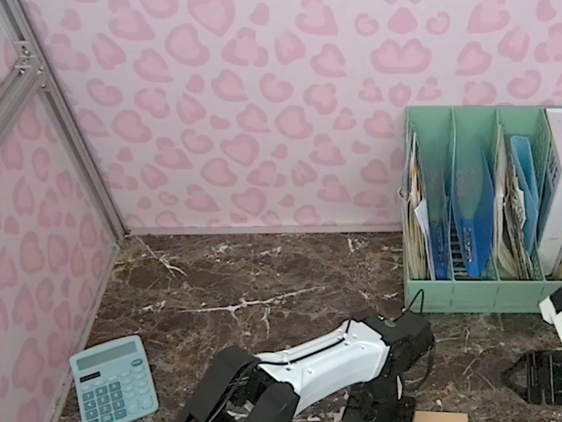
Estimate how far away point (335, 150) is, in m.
1.131
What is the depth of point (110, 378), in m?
0.992
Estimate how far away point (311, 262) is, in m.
1.187
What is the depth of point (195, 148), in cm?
112.3
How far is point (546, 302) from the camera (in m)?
0.761
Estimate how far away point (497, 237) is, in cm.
103.7
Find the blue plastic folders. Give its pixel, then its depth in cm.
(466, 233), 120.3 cm
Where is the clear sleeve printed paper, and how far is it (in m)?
(421, 127), 1.066 m
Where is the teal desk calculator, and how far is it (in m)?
(114, 385), 0.982 m
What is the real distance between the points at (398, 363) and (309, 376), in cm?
17.4
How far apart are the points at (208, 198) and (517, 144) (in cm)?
63.1
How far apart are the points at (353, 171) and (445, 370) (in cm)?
43.4
